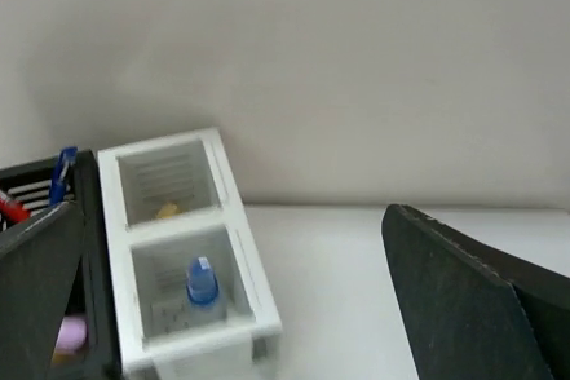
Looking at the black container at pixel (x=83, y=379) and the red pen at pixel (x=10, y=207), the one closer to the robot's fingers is the black container.
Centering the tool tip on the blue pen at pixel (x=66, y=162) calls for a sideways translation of 14 centimetres to the left.
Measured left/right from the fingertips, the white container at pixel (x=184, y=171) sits 4 centimetres to the left.
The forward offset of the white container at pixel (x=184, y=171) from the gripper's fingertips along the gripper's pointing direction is 21 centimetres.
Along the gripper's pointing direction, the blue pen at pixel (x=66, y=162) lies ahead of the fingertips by 19 centimetres.
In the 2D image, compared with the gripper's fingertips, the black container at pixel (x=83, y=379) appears lower.
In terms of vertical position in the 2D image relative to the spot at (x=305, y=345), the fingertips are further up.
